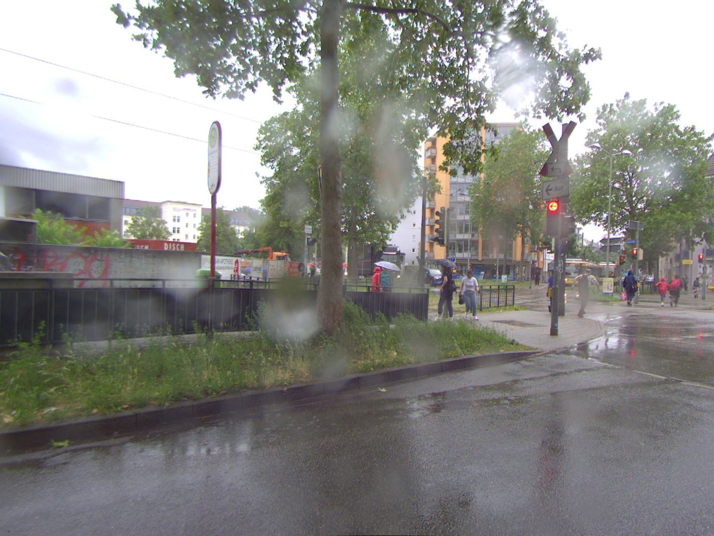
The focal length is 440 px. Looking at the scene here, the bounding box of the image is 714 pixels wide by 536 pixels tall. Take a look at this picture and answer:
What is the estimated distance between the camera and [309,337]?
6.83 m

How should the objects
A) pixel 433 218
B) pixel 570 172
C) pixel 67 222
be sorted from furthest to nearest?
pixel 67 222 > pixel 433 218 > pixel 570 172

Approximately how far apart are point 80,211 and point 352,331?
892 inches

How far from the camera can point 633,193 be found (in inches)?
1576

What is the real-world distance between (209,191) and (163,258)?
12.2 metres

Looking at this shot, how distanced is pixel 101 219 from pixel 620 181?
41.1 m

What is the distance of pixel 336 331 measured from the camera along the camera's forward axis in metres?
6.96

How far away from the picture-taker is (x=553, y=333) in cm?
1002

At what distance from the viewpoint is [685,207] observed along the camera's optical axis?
33.3 m

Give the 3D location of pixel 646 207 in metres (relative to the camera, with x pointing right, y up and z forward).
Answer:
(27.29, 5.49, 39.71)

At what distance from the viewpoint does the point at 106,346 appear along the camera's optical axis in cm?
541

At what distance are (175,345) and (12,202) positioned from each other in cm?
1785

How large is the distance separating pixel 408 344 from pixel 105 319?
4559mm

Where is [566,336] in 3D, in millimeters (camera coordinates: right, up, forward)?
(4738, -1482, 9627)

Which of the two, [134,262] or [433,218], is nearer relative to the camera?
[433,218]

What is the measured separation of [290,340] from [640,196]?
142 feet

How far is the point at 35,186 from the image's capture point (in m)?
19.6

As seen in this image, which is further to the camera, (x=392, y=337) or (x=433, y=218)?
(x=433, y=218)

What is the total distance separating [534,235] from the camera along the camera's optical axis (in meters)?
10.6

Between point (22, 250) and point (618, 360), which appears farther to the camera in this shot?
point (618, 360)

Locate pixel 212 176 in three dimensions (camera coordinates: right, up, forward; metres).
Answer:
(-2.40, 1.47, 7.53)

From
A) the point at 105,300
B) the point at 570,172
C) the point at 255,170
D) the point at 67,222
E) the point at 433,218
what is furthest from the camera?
the point at 255,170

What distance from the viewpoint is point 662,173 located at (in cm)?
3706
